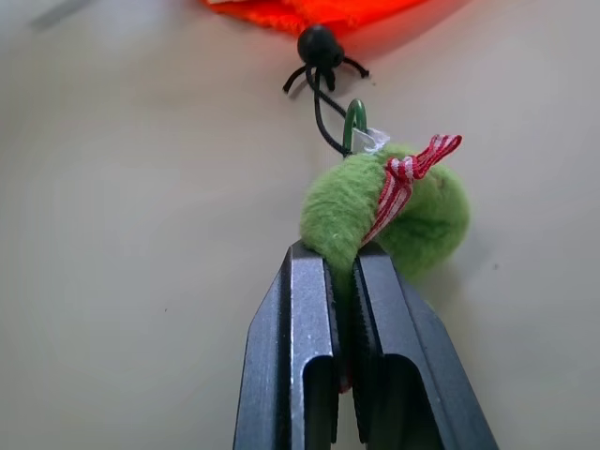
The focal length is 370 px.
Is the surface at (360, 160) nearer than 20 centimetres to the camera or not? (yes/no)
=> yes
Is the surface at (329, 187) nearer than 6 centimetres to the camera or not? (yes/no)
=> no
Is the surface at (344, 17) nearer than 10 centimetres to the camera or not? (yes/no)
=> no
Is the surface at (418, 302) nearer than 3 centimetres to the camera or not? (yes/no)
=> no
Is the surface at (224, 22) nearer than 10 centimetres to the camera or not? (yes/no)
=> no
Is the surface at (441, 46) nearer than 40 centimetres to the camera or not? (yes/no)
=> yes
